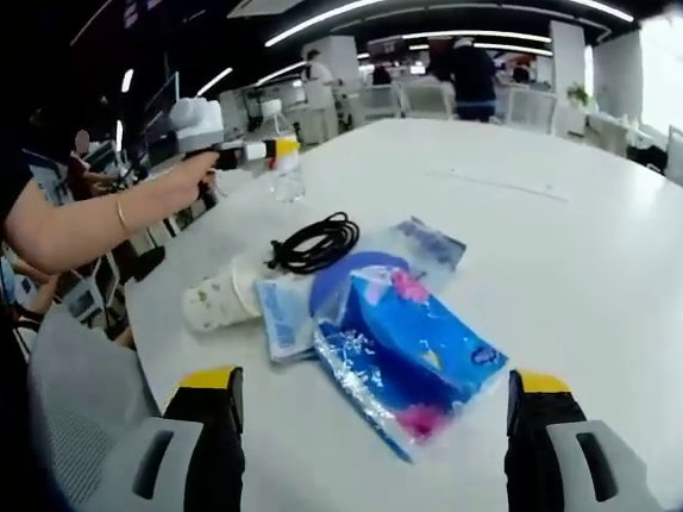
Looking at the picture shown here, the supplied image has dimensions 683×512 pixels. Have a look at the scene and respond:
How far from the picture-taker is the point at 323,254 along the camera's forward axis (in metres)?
0.29

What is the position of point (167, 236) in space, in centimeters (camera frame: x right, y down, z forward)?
(-112.7, -12.8, 132.8)

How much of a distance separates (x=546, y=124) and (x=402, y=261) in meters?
2.09

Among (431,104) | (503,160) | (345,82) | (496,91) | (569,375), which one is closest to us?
(569,375)

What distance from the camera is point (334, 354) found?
0.623 ft

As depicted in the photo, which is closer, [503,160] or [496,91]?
[503,160]

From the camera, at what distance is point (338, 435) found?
151 millimetres

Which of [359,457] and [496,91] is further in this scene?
[496,91]

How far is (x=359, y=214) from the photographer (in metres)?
0.38

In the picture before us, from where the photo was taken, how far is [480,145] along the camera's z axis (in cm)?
54.7

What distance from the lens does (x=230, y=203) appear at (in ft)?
1.91

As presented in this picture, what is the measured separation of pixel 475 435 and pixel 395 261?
0.19 m

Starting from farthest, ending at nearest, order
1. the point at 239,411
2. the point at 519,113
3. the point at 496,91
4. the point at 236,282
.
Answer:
the point at 496,91 > the point at 519,113 > the point at 236,282 > the point at 239,411

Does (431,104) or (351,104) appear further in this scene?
(351,104)

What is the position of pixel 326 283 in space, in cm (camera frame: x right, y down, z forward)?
(-1.6, 2.9, 26.1)

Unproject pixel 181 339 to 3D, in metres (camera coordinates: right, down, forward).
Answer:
(-0.207, 0.104, 0.260)

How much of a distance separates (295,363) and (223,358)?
0.09 meters

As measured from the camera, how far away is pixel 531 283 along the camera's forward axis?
0.669 ft

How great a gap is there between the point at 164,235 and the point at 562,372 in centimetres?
177.3

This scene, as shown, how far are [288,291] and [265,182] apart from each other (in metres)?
0.44

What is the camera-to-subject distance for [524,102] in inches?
48.64

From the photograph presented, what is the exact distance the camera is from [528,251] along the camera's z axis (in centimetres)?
23.8
